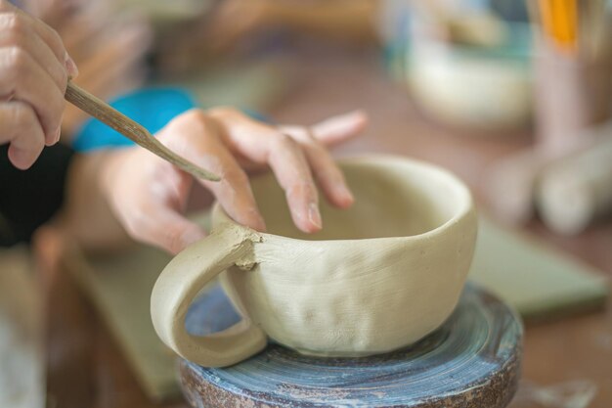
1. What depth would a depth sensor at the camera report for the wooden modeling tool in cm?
Approximately 45.0 centimetres
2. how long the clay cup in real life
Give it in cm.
Approximately 14.0 centimetres
